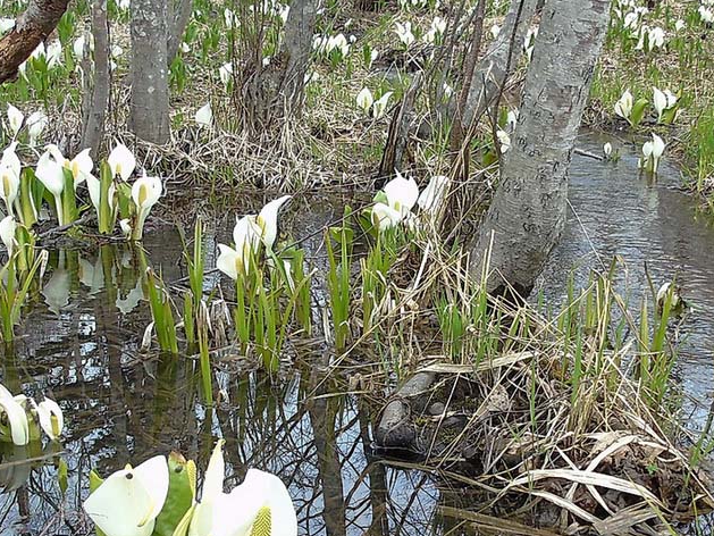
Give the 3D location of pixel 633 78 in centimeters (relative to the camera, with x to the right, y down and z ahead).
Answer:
(254, -174, 971)

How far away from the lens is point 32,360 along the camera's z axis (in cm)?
372

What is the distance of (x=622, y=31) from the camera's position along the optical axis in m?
10.7

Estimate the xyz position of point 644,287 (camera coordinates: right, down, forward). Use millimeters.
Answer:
(1251, 91, 4582)

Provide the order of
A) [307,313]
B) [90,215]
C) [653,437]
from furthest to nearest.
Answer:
1. [90,215]
2. [307,313]
3. [653,437]

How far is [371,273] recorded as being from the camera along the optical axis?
3.76 meters

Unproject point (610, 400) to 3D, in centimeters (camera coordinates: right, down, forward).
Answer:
(75, 39, 307)

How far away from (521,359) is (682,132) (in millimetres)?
5574

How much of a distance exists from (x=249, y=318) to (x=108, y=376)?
570mm

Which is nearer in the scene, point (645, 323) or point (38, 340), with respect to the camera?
point (645, 323)

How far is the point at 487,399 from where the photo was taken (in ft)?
10.4

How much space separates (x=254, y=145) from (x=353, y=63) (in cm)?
315

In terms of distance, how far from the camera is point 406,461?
3122 mm

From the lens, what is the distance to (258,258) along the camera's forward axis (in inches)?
163

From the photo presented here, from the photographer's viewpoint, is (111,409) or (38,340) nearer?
(111,409)

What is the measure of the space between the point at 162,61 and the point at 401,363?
10.8ft

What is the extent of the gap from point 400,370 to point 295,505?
0.78 metres

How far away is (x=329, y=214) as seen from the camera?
5957 millimetres

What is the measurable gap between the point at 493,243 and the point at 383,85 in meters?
4.45

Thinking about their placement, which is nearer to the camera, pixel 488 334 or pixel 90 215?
pixel 488 334

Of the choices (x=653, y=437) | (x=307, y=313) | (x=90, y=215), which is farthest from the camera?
(x=90, y=215)

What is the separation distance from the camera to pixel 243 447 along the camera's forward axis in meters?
3.18

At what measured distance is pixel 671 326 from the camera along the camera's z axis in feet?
14.0
